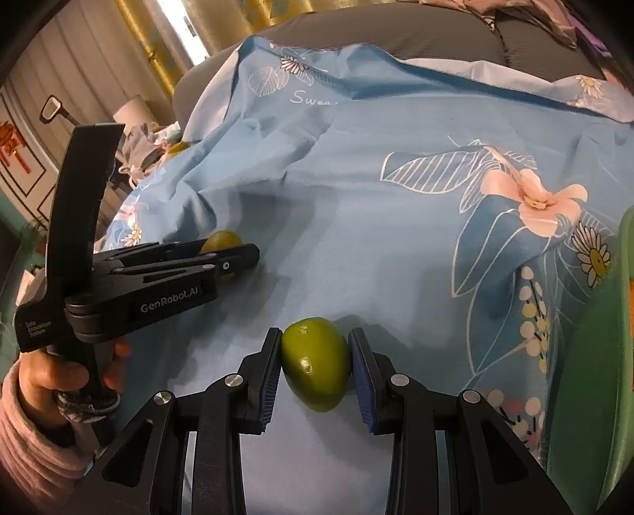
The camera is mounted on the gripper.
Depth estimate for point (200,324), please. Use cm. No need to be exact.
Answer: I'd say 18 centimetres.
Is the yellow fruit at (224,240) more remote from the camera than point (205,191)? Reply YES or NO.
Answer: NO
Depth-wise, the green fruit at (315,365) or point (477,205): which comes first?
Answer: The green fruit at (315,365) is nearer.
